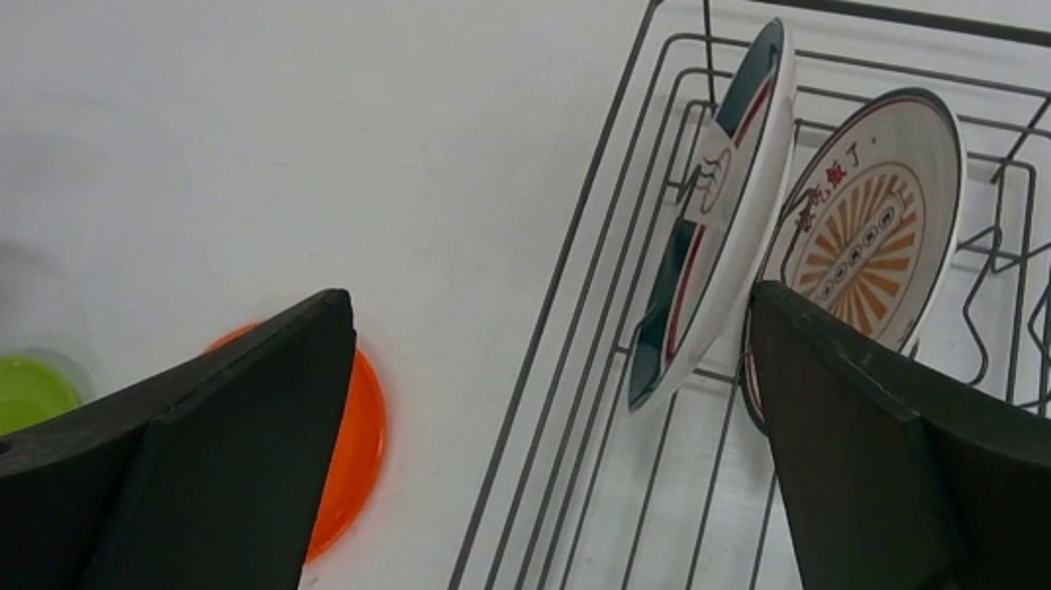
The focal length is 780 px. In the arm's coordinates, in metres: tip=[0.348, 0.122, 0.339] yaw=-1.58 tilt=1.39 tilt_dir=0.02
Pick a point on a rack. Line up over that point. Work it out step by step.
Rack: at (628, 534)
Spot straight below the gripper: (657, 517)
Offset right in the image ~ -0.016 m
Offset up in the image ~ -0.007 m
Image right, in the arm's axes = (cos(yaw), sin(yaw)) = (cos(-1.58), sin(-1.58)) = (-0.009, -1.000)
Image up, in the arm's axes = (-sin(yaw), cos(yaw)) = (1.000, -0.009)
Move = offset right * image right + offset up * image up = -0.016 * (-0.009, -1.000) + (-0.007) * (1.000, -0.009) = (-0.007, 0.016) m
Target = tip + move = (0.348, 0.122) + (-0.007, 0.016) = (0.341, 0.138) m
Distance to move = sqrt((-0.007)**2 + 0.016**2) = 0.017 m
Lined up before moving (within 0.02 m)? 0.017 < 0.02, so yes
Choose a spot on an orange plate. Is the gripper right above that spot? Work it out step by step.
Orange plate: at (363, 426)
Spot straight below the gripper: (657, 517)
Offset right in the image ~ -0.167 m
Offset up in the image ~ 0.052 m
Image right, in the arm's axes = (cos(yaw), sin(yaw)) = (cos(-1.58), sin(-1.58)) = (-0.009, -1.000)
Image up, in the arm's axes = (-sin(yaw), cos(yaw)) = (1.000, -0.009)
Move = offset right * image right + offset up * image up = -0.167 * (-0.009, -1.000) + 0.052 * (1.000, -0.009) = (0.054, 0.167) m
Target = tip + move = (0.348, 0.122) + (0.054, 0.167) = (0.402, 0.289) m
Distance to move = sqrt(0.054**2 + 0.167**2) = 0.176 m
Lined up (within 0.02 m)? 0.176 >= 0.02, so no
